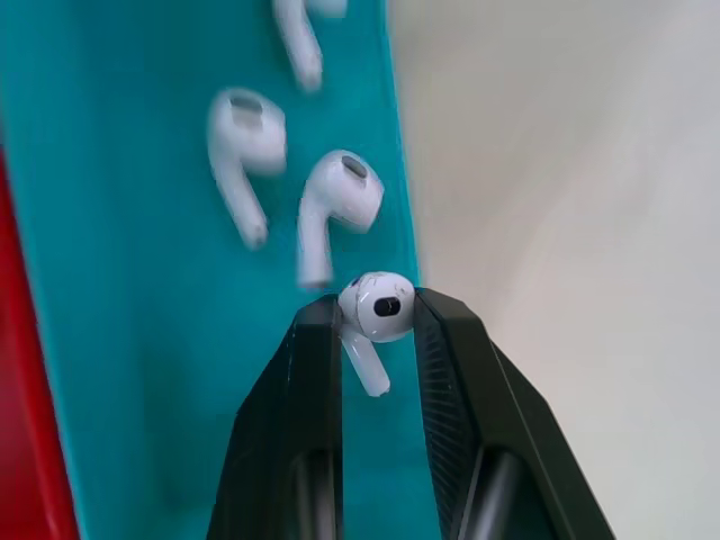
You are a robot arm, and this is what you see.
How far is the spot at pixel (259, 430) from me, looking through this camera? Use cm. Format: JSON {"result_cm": 6.2}
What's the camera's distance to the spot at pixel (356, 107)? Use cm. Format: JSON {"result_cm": 12.4}
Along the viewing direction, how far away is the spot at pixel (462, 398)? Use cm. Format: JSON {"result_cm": 6.3}
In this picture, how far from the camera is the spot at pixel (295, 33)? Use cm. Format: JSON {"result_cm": 11.7}
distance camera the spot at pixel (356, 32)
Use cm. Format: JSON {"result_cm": 12.3}
